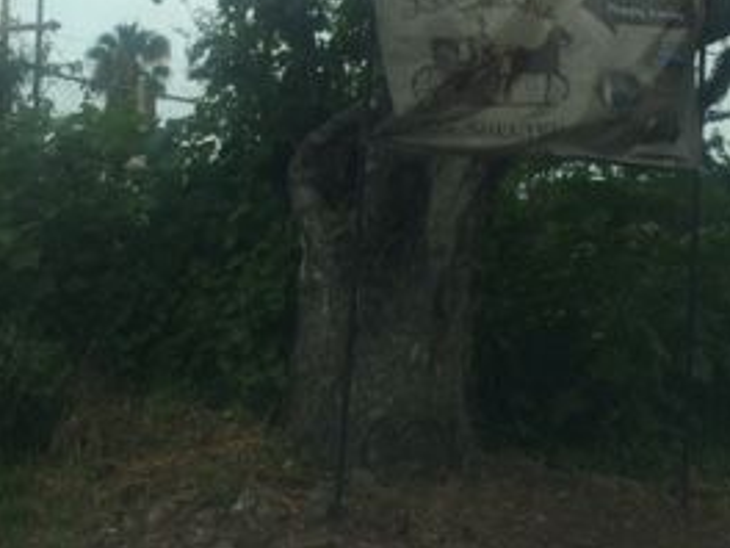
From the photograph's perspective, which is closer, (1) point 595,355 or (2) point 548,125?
(2) point 548,125

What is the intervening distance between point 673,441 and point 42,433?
154 inches

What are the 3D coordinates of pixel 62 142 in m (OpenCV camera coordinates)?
(-2.05, -0.89, 12.44)

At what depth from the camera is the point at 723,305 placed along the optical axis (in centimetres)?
1201

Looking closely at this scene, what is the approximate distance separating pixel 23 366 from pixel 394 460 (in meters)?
2.79

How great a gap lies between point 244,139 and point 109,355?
65.3 inches

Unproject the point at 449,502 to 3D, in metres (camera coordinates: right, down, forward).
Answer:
(0.44, 1.19, 9.65)

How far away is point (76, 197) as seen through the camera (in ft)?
40.0

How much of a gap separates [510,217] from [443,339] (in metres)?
1.88

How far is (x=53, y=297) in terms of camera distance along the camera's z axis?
12030 mm

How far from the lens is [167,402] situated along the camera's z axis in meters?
11.4

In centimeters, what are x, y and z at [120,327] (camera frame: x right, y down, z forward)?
(-160, 35, 1206)

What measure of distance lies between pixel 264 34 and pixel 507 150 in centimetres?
285

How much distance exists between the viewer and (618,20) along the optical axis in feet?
30.2

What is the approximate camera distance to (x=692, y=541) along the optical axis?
9.65m

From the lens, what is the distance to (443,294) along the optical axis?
33.1 feet

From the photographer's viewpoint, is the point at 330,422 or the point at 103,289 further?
the point at 103,289

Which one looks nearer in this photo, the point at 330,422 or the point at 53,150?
the point at 330,422

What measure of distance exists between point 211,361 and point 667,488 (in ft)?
9.57

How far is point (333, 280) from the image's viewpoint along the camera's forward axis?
399 inches

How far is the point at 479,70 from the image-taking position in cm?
921
